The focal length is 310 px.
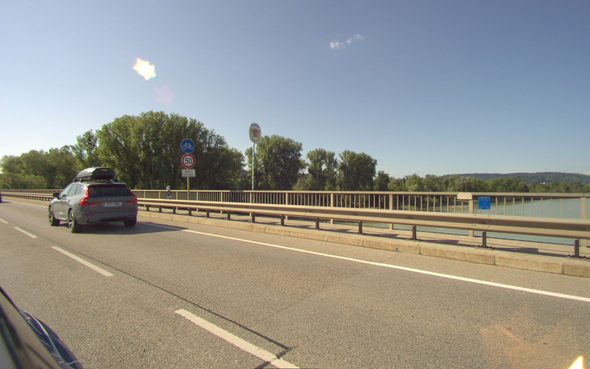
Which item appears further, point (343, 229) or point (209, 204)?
point (209, 204)

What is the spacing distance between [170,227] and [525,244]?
9.72 m

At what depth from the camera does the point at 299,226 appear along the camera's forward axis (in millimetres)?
9074

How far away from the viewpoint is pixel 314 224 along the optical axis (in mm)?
9180

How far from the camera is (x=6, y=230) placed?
34.8ft

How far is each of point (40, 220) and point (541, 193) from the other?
1782 centimetres

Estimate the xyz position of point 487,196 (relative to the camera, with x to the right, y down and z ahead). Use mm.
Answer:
(4421, 271, 6864)

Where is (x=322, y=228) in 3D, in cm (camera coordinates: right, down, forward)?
(87, 121, 845)

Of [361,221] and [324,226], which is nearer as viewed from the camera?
[361,221]

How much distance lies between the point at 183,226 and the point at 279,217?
358 cm

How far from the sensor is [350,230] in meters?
8.10

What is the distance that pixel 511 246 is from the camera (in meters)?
5.83

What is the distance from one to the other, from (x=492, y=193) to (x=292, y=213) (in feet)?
15.7

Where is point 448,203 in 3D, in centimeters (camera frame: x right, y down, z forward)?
(378, 46, 732)

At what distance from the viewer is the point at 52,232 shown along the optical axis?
9983mm

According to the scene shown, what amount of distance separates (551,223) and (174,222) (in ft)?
36.3

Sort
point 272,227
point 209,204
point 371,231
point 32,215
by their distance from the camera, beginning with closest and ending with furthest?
point 371,231 < point 272,227 < point 209,204 < point 32,215

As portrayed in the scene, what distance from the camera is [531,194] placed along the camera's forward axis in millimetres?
6248

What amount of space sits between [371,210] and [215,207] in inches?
241

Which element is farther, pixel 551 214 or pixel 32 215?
pixel 32 215

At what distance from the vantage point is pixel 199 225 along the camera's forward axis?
10.7 m

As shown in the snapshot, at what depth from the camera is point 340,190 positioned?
925 cm

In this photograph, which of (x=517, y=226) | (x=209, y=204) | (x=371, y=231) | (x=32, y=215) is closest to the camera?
(x=517, y=226)
